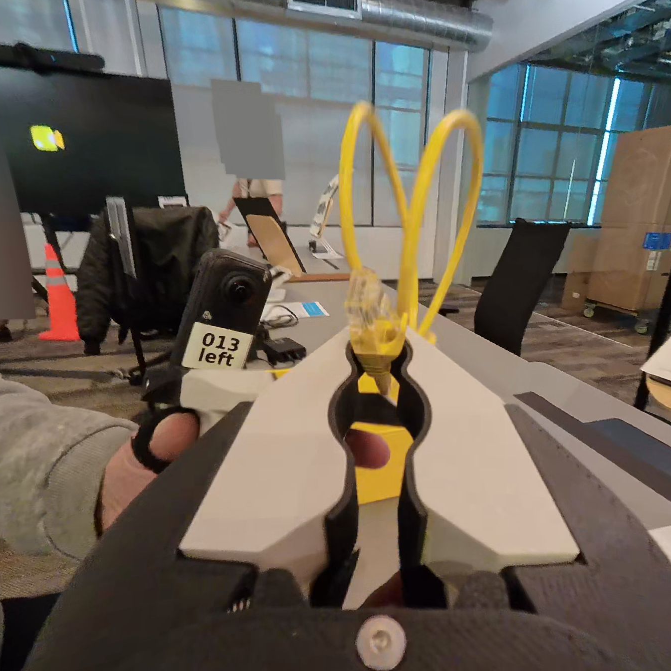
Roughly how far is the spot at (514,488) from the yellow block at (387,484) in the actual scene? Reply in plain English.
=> Best guess: 41.5 cm.
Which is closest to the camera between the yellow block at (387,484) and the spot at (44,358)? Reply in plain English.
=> Should be the yellow block at (387,484).
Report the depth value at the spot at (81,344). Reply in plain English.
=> The spot at (81,344) sits about 334.4 cm away.
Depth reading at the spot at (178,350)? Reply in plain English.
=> Close to 26.5 cm.
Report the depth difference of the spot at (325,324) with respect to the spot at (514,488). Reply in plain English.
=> Something like 119.5 cm.
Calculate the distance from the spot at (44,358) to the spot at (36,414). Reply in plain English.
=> The distance is about 328.8 cm.
